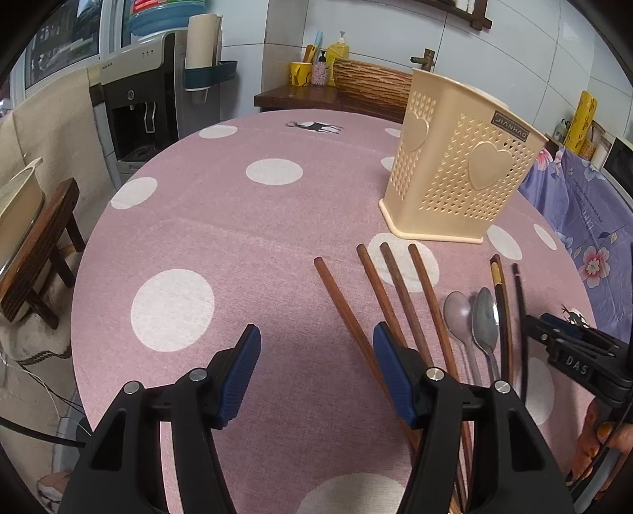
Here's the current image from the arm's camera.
- the pink dotted tablecloth at pixel (222, 237) observed depth (cm): 20
- est. distance the cream perforated utensil holder at pixel (459, 174) to the pink dotted tablecloth at pixel (222, 237) (cm): 21
- camera range to the cream perforated utensil holder at pixel (459, 174) (cm): 17
- foreground pick, the woven basket at pixel (372, 85) vs the surface at (333, 285): surface at (333, 285)
- the surface at (359, 165)/the surface at (372, 221) closer to camera: surface at (372, 221)
- the surface at (159, 135) depth estimate (cm): 53
- the surface at (155, 345) z-depth (cm): 13
- depth at the surface at (214, 348) (cm): 14
